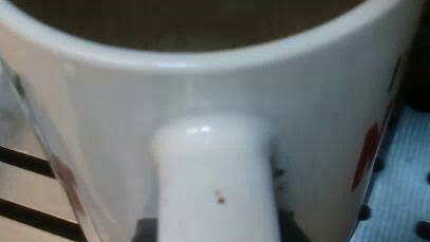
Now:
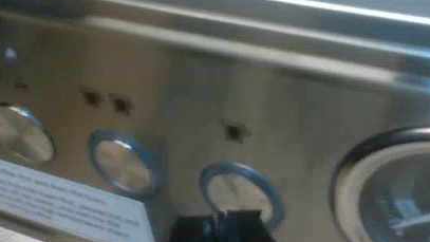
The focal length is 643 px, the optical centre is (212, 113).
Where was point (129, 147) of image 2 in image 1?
out of view
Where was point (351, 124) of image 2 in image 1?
out of view
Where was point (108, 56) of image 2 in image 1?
out of view
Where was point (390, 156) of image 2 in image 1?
out of view
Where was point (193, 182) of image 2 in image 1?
out of view
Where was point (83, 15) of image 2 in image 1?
out of view
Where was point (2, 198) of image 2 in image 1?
out of view
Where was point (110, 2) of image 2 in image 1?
out of view
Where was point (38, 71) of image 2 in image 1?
out of view
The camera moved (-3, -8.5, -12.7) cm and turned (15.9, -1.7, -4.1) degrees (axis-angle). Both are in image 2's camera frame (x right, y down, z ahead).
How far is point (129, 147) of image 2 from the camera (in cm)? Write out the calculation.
Match in image 1: out of view, so can't triangulate
Depth by eye ≈ 15.0 cm
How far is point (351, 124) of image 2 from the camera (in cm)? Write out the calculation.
Match in image 1: out of view, so can't triangulate
Depth by eye ≈ 11.8 cm
